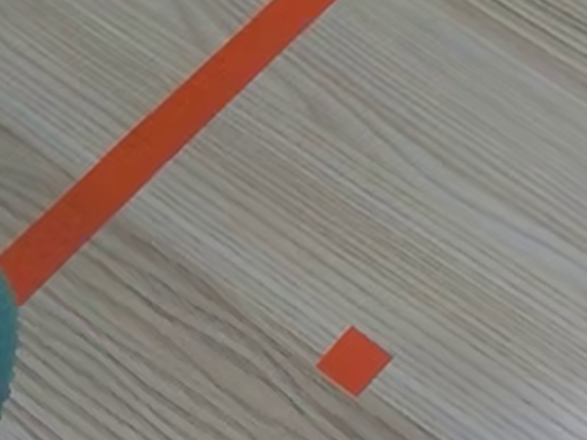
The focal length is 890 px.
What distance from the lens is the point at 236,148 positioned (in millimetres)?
365

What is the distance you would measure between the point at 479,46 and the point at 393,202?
87mm

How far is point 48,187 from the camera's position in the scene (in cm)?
35.9

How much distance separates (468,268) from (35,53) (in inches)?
7.74

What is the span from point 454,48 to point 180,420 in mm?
192

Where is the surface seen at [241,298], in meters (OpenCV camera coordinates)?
(-0.018, 0.029, 0.337)

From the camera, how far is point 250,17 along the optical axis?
15.46 inches

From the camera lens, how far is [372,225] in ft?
1.142

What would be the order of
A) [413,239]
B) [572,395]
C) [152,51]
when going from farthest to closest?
[152,51] → [413,239] → [572,395]

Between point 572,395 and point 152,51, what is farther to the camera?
point 152,51

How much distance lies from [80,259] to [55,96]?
73 mm

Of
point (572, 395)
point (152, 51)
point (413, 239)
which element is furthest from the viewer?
point (152, 51)

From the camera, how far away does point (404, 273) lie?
1.111ft

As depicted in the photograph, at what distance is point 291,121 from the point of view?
36.9 centimetres

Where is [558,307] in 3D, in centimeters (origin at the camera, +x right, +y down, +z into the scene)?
(10.2, 3.3, 33.0)

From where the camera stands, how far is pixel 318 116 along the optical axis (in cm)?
37.0

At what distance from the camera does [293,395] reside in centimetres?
32.0

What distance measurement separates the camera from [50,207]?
35.5 centimetres

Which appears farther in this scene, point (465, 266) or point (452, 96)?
point (452, 96)

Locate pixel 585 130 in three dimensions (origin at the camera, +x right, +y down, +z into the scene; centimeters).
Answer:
(12.3, -3.8, 36.5)

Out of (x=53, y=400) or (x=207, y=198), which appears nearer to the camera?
(x=53, y=400)

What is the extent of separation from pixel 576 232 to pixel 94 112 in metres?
0.198

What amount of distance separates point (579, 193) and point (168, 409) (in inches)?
7.07
